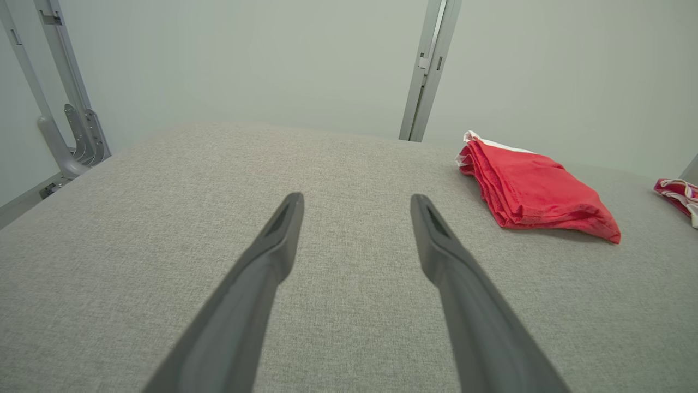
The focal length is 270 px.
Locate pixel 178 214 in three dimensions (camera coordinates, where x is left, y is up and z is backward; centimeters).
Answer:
(17.5, -2.9, -27.2)

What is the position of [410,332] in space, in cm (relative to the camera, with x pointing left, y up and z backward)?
(-4.9, -11.2, -20.3)

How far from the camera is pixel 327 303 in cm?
21.2

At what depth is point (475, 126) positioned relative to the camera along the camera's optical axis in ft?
2.671

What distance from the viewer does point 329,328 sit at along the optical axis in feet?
0.652

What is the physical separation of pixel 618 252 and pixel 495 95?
594 millimetres

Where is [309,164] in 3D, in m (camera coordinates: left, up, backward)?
(0.054, 0.033, -0.379)

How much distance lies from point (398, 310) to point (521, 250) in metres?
0.158

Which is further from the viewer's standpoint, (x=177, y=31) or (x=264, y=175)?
(x=177, y=31)

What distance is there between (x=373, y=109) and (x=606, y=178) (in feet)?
1.839

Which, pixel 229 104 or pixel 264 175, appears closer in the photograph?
pixel 264 175

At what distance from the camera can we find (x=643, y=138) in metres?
0.820

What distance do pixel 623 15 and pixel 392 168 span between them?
0.813m

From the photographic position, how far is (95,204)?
0.277m

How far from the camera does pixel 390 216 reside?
0.983 ft

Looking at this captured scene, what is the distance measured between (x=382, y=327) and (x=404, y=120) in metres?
0.704

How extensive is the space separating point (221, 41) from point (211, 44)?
0.029 metres

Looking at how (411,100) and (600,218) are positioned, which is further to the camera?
(411,100)

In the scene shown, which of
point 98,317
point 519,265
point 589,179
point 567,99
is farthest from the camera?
point 567,99

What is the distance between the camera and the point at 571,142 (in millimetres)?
836

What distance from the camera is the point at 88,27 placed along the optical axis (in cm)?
69.6

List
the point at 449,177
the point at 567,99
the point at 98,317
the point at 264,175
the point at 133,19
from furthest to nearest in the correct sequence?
the point at 567,99 → the point at 133,19 → the point at 449,177 → the point at 264,175 → the point at 98,317

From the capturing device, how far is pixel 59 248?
0.739 ft
